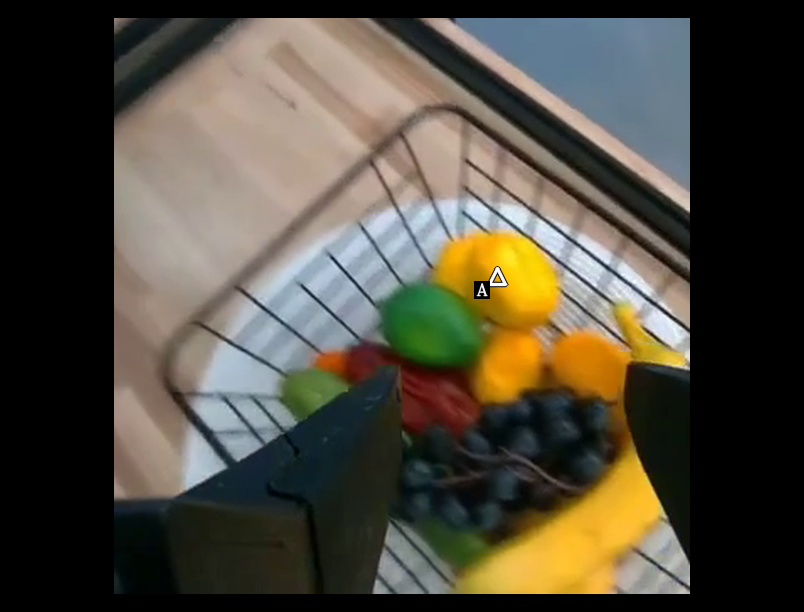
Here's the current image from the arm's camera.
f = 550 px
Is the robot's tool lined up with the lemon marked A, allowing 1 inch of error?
No

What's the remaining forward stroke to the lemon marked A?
Roughly 8.7 inches

